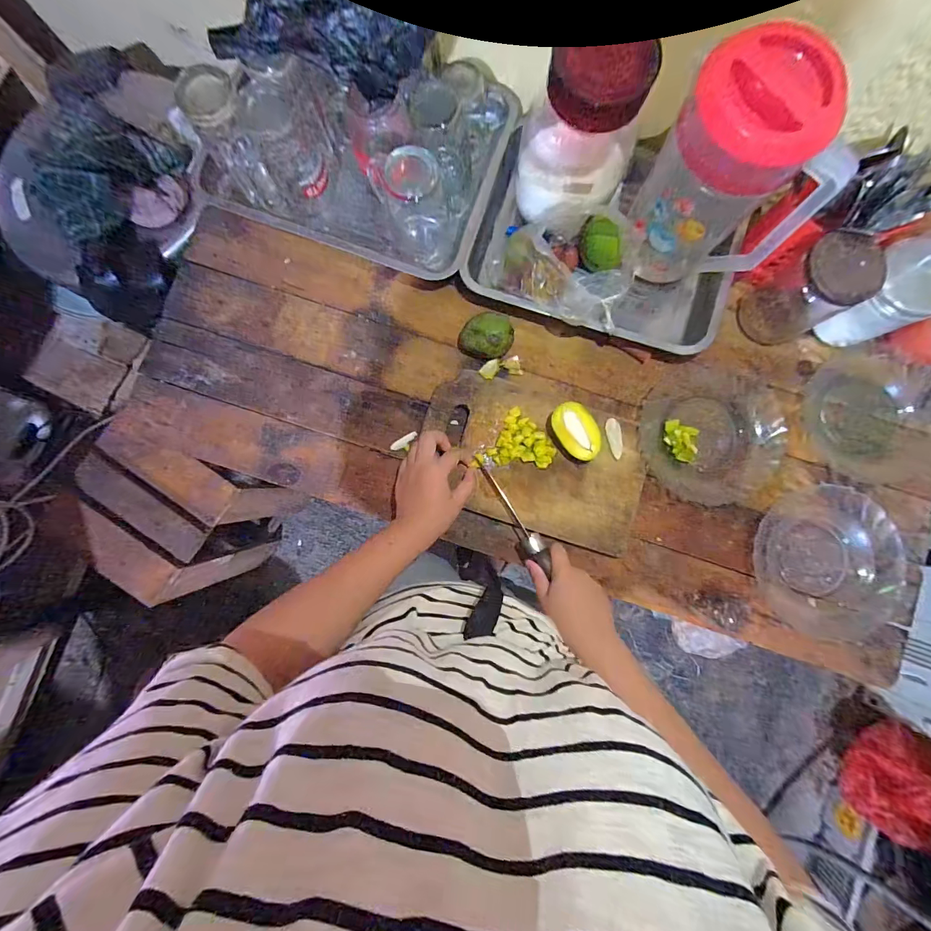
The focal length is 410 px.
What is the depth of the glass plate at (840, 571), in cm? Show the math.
Opposite edges: (830, 483), (830, 639)
Physical size ≈ 20.1 cm
Apparent size = 639 − 483 = 156 px
Distance = focal length × physical size ÷ apparent size = 410 × 20.1 ÷ 156 = 52.8 cm
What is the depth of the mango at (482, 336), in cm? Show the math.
Opposite edges: (458, 336), (514, 336)
Physical size ≈ 7.4 cm
Apparent size = 514 − 458 = 56 px
Distance = focal length × physical size ÷ apparent size = 410 × 7.4 ÷ 56 = 54.2 cm
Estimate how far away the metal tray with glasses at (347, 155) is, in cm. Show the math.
Opposite edges: (177, 76), (493, 186)
Physical size ≈ 42.7 cm
Apparent size = √((493 − 177)² + (186 − 76)²) = 335 px
Distance = focal length × physical size ÷ apparent size = 410 × 42.7 ÷ 335 = 52.3 cm
